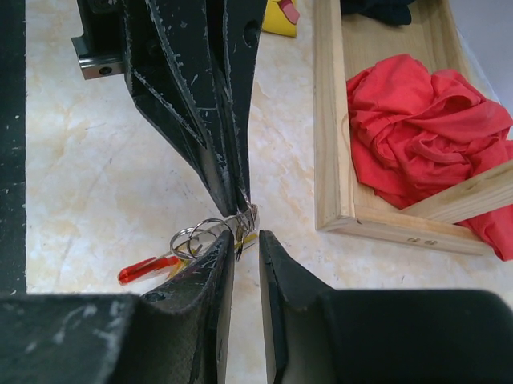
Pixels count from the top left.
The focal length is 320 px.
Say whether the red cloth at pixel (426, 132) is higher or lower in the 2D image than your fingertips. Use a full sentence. In the 2D image, the red cloth at pixel (426, 132) appears higher than the fingertips.
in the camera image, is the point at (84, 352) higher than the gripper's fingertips No.
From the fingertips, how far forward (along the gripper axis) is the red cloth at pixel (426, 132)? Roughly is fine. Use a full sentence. Counting only the direction the gripper points, the red cloth is ahead of the jaw tips by 197 millimetres.
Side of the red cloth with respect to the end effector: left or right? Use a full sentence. Compared with the jaws, the red cloth is off to the right.
